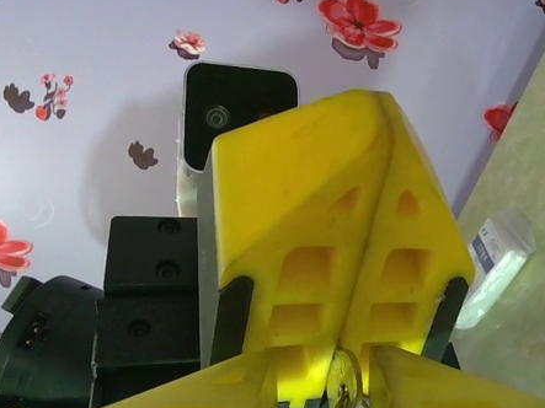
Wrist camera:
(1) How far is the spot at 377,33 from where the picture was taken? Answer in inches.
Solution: Roughly 25.2 in from the viewpoint.
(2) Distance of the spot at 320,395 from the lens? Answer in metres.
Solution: Roughly 0.105 m from the viewpoint.
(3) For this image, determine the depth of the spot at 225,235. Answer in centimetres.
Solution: 8.4 cm.
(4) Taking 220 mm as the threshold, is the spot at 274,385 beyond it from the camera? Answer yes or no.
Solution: no
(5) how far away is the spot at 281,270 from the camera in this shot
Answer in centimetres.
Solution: Close to 8.6 cm.
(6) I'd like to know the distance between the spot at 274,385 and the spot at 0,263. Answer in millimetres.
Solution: Best guess: 730 mm.
